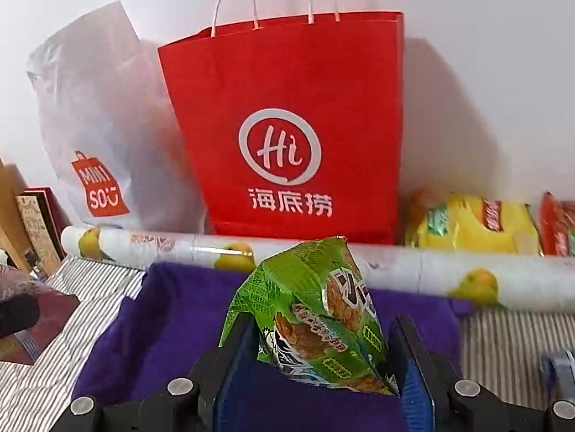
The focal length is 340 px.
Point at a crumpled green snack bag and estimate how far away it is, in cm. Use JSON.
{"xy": [317, 318], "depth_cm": 9.7}
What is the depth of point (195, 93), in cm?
29.3
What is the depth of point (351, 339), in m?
0.101
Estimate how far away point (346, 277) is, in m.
0.114
